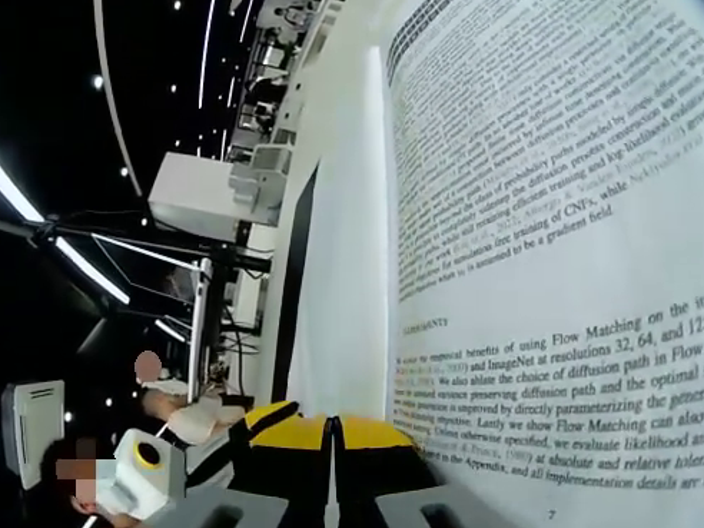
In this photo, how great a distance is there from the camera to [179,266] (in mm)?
492

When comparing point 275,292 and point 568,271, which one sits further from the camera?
point 275,292

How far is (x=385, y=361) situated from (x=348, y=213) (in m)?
0.11

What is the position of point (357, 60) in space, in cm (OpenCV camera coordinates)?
(1.2, -24.8, 30.8)

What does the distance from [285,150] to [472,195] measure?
3.19 meters

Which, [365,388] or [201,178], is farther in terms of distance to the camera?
[201,178]

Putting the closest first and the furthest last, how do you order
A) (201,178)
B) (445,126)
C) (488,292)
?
(488,292) → (445,126) → (201,178)

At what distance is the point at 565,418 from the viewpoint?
40 millimetres

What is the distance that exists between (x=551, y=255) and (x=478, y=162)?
3.9cm

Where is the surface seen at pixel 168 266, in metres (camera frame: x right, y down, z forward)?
(-0.353, 0.000, 0.506)

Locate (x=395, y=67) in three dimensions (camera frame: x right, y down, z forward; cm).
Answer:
(2.8, -11.8, 15.3)

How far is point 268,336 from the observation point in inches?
18.31

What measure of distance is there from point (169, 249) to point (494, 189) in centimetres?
56.3

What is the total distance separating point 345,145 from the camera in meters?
0.24

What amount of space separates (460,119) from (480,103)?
1.0 centimetres

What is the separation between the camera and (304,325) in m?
0.25

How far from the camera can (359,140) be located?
196mm

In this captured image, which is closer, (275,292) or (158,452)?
(158,452)

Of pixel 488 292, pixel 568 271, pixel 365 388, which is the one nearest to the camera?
pixel 568 271

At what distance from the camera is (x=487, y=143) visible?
0.259 feet

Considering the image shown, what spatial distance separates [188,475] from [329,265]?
8.81 inches

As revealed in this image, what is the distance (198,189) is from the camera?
158.07 inches

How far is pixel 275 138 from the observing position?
306.4cm
